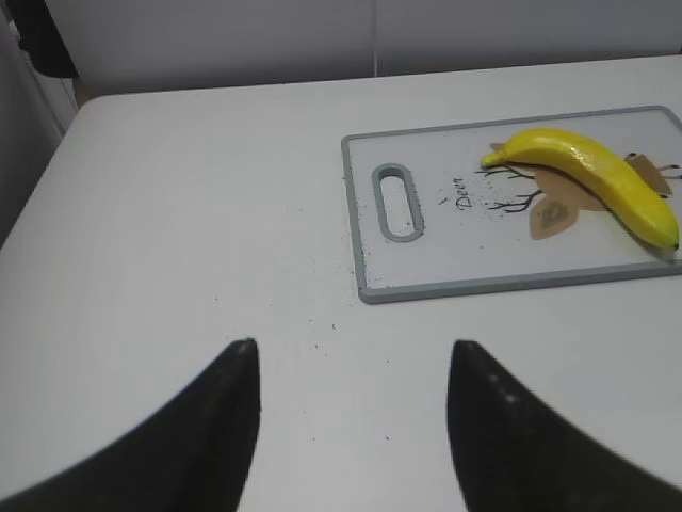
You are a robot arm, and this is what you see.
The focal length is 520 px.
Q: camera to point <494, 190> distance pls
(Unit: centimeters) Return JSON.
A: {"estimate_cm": 51.1}
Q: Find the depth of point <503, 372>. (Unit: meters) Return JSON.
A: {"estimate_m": 0.102}
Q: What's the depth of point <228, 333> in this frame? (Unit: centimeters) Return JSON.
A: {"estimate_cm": 42.5}
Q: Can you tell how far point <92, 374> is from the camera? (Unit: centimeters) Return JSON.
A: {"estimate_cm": 40.8}
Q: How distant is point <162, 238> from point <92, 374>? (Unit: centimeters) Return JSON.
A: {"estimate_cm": 14.4}
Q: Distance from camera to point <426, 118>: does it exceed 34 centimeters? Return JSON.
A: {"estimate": true}
